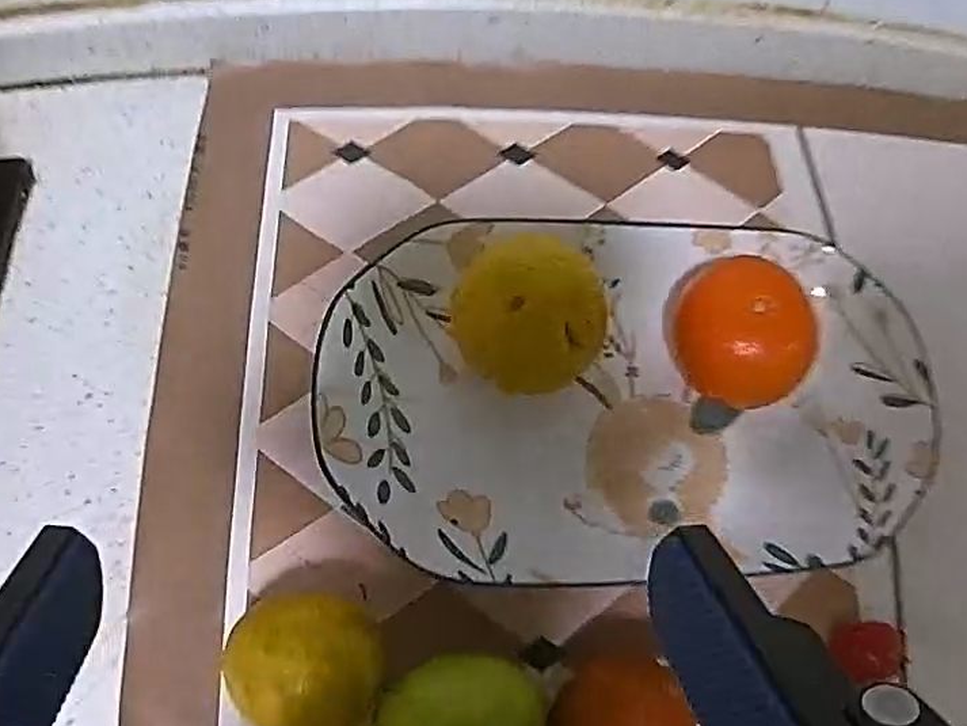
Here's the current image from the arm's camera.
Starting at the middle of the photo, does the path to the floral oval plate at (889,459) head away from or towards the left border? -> Away from.
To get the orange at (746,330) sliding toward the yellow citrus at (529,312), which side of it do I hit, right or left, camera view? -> Right.
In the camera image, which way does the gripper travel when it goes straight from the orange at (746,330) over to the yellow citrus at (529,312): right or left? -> Left.
